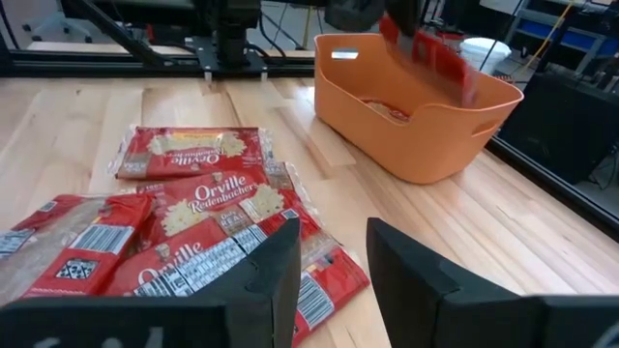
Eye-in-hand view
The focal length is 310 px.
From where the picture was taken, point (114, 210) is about 28.2 cm away.
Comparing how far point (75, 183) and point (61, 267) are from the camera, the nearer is point (61, 267).
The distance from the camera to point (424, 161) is 38.3 cm.
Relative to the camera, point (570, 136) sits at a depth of 192.5 cm.
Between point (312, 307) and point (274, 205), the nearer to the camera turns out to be point (312, 307).
